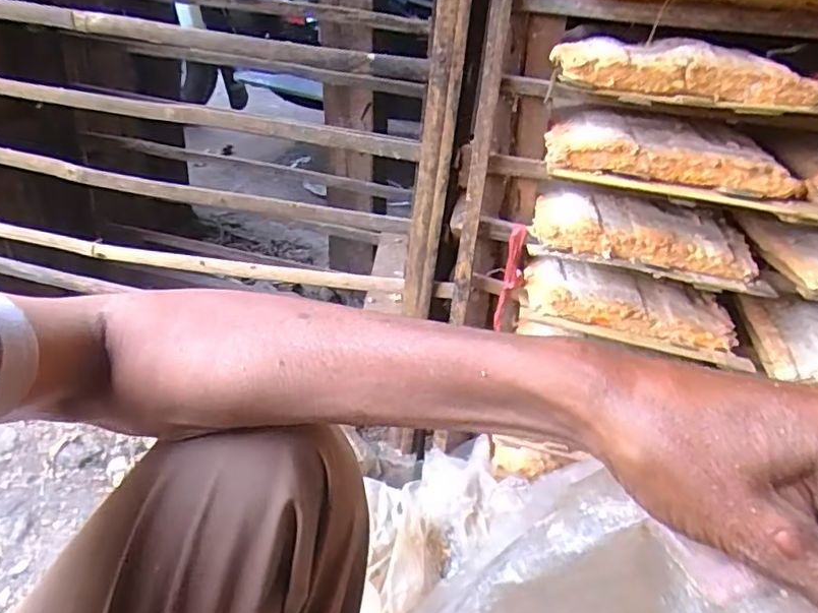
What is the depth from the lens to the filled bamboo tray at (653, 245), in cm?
62.4
